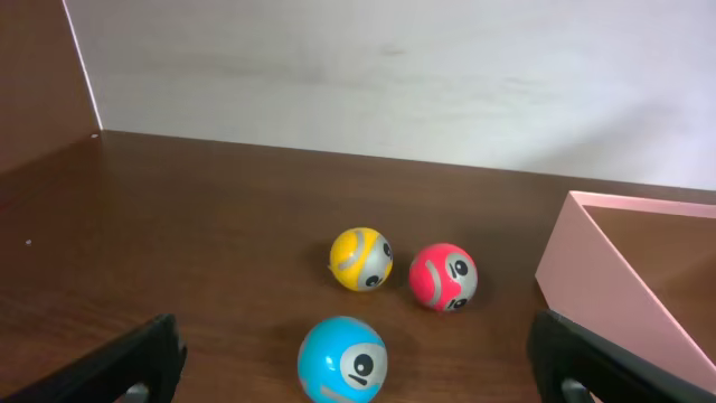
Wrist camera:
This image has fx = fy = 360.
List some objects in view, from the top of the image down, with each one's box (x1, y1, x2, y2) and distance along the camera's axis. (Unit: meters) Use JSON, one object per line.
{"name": "pink box", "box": [536, 191, 716, 393], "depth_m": 0.242}
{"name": "yellow ball", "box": [330, 227, 393, 291], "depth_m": 0.321}
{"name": "red ball", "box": [409, 243, 478, 311], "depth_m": 0.304}
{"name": "blue ball", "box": [298, 317, 387, 402], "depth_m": 0.219}

